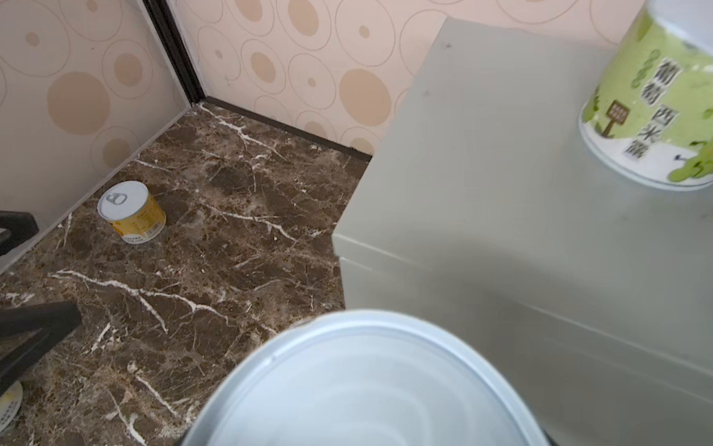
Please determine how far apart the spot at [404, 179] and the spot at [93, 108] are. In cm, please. 73.9 centimeters
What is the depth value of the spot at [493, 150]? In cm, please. 19.2 centimeters
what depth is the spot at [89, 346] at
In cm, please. 49.8 centimeters
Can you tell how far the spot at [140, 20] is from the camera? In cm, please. 69.8 centimeters
